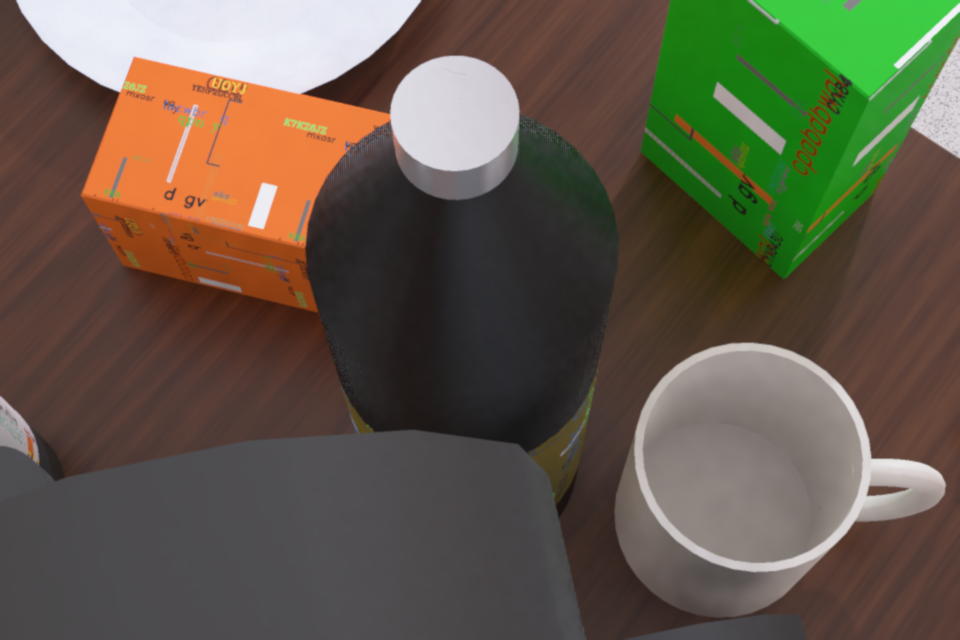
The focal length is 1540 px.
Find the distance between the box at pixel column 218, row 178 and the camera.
Maybe 0.613 metres.
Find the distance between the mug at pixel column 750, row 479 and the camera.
Maybe 0.642 metres.
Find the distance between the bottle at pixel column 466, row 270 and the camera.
Maybe 0.388 metres.
